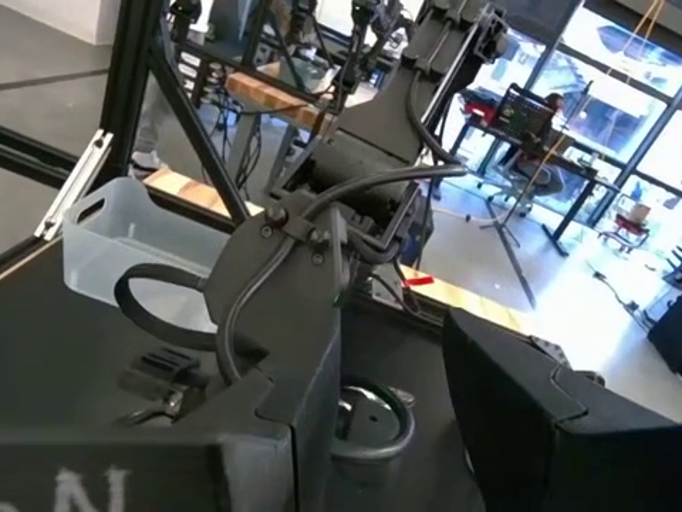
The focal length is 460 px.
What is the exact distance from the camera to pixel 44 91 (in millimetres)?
2853

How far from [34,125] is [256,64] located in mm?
1487

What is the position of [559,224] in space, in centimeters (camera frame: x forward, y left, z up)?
(443.4, -213.9, 31.4)

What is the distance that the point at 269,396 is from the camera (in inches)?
2.57

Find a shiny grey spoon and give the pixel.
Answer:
(402,396)

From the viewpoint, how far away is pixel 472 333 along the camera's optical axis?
88 mm

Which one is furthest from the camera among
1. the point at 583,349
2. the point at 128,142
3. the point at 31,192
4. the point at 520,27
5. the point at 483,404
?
the point at 520,27

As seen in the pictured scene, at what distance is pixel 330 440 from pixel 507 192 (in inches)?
171.20

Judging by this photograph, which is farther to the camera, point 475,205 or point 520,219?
point 520,219

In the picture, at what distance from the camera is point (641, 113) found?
4044 millimetres

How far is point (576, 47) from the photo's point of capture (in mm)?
3915

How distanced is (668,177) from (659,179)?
0.244ft

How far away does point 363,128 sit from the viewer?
0.304 metres

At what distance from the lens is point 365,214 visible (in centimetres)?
27.6

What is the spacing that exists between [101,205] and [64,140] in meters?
2.336

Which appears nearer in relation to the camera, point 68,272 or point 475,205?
point 68,272

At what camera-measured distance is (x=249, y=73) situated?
165.4 cm

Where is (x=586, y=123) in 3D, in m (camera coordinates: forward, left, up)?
(4.136, -2.259, 1.223)
